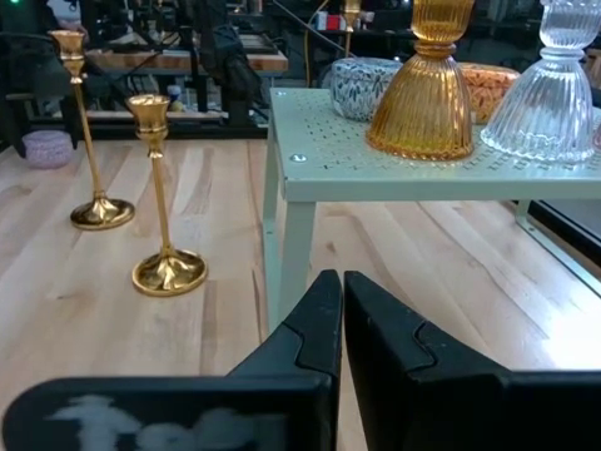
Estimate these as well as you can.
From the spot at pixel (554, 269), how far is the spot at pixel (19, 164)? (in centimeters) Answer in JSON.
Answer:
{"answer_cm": 70.0}
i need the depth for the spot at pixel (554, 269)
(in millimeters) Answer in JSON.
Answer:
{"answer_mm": 409}
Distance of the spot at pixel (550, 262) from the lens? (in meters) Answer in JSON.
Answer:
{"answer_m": 0.423}
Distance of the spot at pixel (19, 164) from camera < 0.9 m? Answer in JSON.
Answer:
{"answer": true}
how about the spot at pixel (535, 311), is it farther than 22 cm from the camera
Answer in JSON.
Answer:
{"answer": true}
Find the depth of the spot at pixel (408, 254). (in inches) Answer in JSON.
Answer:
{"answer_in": 16.7}
